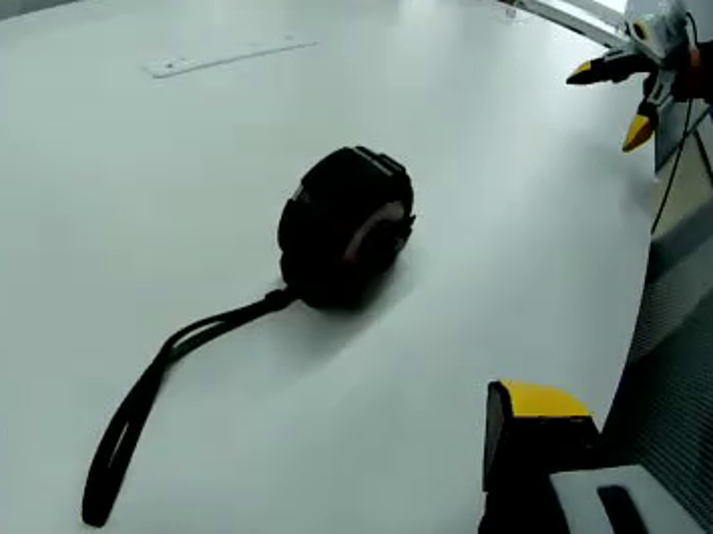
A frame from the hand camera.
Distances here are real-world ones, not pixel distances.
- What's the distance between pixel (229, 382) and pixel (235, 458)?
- Just about 44 mm.
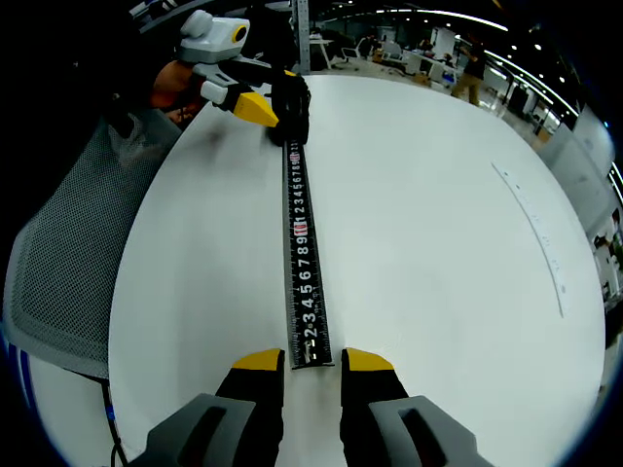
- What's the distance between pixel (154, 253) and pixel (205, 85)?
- Just about 182 mm.
